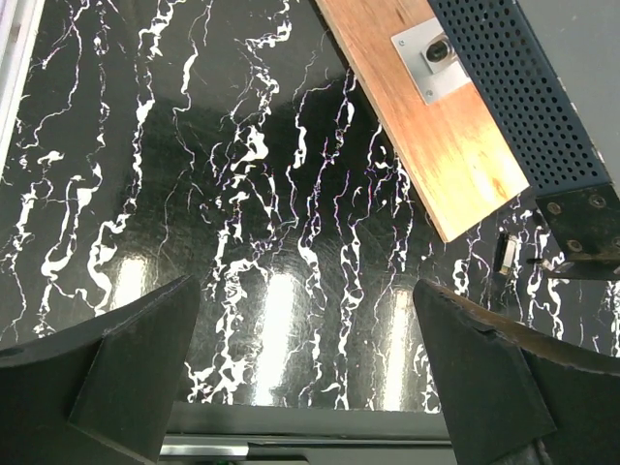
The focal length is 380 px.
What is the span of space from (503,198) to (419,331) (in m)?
0.22

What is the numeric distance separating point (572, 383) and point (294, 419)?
1.380 feet

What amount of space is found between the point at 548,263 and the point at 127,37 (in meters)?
0.63

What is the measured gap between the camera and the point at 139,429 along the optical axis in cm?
9.7

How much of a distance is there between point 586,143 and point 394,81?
0.35 metres

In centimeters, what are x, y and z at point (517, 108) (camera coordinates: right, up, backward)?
(10.4, 6.5, -18.9)

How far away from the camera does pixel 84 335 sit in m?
0.08

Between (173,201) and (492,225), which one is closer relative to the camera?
(173,201)

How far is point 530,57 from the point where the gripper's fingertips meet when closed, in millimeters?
144

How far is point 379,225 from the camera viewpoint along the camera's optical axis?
48.0 centimetres

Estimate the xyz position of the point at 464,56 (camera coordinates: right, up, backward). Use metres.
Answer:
(0.081, 0.095, -0.198)

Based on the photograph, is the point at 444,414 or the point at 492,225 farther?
the point at 492,225

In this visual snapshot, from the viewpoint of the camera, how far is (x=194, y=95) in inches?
16.59

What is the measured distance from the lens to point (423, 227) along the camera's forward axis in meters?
0.50

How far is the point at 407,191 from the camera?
0.50 m

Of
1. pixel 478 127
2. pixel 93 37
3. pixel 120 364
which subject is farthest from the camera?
pixel 478 127

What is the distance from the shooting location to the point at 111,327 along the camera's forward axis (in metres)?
0.09

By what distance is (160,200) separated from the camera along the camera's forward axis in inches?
15.86

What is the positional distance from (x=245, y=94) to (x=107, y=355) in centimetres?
40.7

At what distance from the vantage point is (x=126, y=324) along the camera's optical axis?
3.59 inches

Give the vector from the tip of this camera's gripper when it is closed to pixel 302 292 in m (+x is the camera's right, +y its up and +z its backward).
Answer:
(-0.008, -0.046, -0.295)

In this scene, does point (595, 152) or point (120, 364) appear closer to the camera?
point (120, 364)

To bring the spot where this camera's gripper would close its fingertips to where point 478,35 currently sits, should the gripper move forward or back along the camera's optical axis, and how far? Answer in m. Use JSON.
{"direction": "forward", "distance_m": 0.039}

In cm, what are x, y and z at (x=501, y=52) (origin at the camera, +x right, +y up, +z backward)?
(9.2, 8.8, -18.0)

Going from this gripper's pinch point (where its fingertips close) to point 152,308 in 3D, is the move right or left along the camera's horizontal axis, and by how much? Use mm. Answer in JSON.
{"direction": "left", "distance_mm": 42}

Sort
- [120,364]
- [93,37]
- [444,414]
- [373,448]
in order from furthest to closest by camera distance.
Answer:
[373,448], [93,37], [444,414], [120,364]

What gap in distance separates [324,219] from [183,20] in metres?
0.28
